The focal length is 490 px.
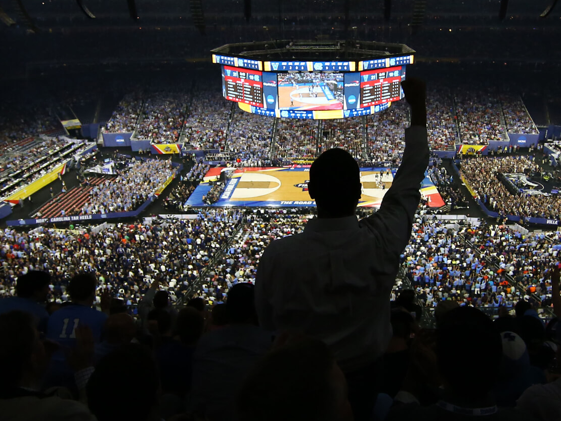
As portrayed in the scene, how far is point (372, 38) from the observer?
160 ft

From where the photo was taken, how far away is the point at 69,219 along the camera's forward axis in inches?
1028

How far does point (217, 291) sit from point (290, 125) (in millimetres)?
27222

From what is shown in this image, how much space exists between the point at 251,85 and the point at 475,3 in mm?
29670

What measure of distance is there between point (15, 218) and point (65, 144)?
12428 mm

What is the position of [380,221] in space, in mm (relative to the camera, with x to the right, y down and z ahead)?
(463, 51, 2230)

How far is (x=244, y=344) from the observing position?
2.87m

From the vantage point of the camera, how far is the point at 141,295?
14.8 metres

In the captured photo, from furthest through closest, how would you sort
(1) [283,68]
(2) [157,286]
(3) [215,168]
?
(3) [215,168], (1) [283,68], (2) [157,286]

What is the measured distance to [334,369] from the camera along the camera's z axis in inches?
59.3

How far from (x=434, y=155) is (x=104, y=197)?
22.1m

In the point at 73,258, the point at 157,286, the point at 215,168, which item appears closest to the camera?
the point at 157,286

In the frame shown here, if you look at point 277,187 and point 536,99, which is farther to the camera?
point 536,99

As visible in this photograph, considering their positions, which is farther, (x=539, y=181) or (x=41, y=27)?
(x=41, y=27)

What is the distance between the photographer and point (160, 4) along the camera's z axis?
48633 mm

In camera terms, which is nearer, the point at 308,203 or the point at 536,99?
the point at 308,203

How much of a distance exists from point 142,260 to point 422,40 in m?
40.0

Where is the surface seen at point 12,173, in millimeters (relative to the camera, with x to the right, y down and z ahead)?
(-16350, -2277, 31761)

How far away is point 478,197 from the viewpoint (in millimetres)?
26398

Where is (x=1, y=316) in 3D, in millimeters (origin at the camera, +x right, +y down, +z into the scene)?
(-1547, 588, 2919)

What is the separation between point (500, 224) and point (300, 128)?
20.1 m

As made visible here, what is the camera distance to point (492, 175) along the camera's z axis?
2919 centimetres

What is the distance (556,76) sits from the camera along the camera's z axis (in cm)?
4417
